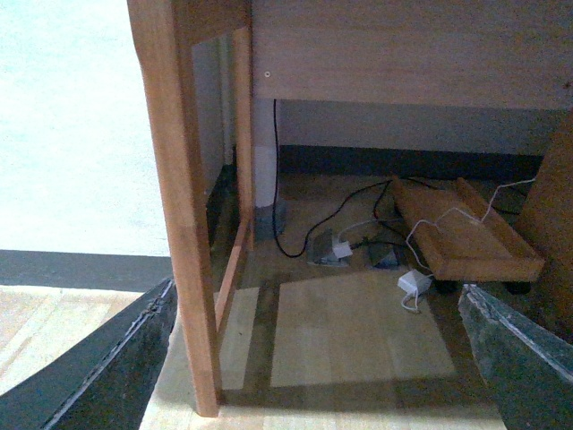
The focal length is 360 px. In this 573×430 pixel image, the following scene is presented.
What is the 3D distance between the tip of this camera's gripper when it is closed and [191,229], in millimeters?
316

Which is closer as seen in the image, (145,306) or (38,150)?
(145,306)

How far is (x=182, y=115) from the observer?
330mm

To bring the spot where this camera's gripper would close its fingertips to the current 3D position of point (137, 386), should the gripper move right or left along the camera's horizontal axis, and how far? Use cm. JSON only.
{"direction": "left", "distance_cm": 4.3}

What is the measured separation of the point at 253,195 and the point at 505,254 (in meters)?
0.608

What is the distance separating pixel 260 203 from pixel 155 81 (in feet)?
2.038

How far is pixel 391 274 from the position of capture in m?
0.932

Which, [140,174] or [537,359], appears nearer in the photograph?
[537,359]

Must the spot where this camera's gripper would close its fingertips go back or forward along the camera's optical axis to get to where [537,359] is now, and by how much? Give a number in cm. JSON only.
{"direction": "back", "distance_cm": 2.8}

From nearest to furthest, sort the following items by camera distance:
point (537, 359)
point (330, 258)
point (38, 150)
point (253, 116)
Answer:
point (537, 359), point (38, 150), point (253, 116), point (330, 258)

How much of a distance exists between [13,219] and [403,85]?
2.736 ft

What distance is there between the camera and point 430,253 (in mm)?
800

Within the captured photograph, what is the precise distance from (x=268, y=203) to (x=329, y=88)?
33.7cm

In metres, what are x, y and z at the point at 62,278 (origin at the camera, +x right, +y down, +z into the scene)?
(-0.513, 0.133, 0.812)

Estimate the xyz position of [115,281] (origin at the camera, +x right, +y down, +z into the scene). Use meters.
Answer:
(-0.393, 0.141, 0.817)

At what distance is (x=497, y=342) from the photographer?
85 mm

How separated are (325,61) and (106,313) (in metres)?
0.716

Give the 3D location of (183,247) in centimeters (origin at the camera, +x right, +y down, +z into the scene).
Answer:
(-11.7, 3.1, 40.9)

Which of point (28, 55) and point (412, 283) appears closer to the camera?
point (28, 55)

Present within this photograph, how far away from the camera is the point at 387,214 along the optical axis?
1145 millimetres

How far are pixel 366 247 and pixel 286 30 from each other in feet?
1.989

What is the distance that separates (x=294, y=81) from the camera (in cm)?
71.6

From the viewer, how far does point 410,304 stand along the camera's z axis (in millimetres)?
841

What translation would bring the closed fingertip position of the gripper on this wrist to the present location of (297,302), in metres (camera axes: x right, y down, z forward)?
(0.018, 0.170, 0.734)

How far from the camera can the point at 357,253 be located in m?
1.003

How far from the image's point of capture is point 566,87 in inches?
26.98

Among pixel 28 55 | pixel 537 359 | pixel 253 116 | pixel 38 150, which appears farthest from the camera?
pixel 253 116
